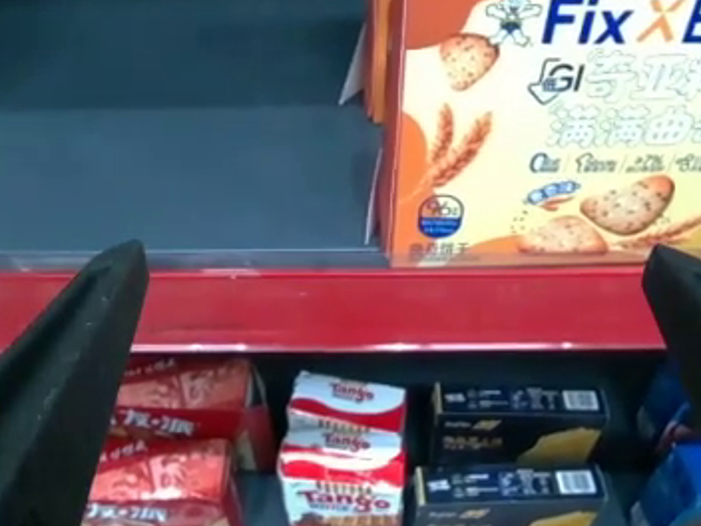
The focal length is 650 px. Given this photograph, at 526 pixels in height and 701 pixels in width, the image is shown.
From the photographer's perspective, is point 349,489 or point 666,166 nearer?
point 666,166

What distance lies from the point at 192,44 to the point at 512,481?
18.23 inches

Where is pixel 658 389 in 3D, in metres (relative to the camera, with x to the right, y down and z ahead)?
(0.297, 0.122, 0.626)

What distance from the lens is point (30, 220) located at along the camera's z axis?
0.334 meters

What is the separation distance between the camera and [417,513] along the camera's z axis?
601 mm

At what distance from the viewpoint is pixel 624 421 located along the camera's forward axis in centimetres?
66.1

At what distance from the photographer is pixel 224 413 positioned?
1.939 ft

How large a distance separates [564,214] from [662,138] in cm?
4.9

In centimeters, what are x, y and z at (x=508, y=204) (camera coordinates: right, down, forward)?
(6.6, -2.4, 27.4)

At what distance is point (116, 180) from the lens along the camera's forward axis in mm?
356

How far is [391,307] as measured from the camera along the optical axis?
1.071ft

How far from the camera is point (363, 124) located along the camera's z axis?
15.38 inches

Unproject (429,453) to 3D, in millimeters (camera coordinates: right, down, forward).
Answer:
(74, 180, 615)

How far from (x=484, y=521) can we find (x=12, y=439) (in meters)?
0.603

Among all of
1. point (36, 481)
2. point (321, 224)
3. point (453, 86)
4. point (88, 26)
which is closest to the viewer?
point (36, 481)

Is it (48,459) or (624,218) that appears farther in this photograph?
(624,218)

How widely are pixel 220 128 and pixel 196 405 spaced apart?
0.968 feet

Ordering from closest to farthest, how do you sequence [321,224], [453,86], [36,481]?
[36,481]
[453,86]
[321,224]

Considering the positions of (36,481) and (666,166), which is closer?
(36,481)

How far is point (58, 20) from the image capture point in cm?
47.9

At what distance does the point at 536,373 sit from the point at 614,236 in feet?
1.184

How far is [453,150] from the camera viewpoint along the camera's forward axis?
25.0 cm

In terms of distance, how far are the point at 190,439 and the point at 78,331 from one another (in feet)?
1.753
